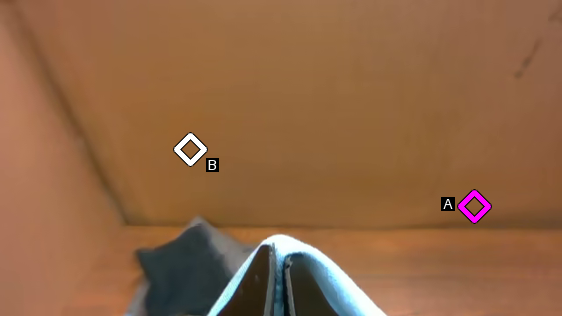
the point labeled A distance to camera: 79.0cm
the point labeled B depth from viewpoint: 70.4cm
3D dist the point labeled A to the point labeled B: 78.5cm
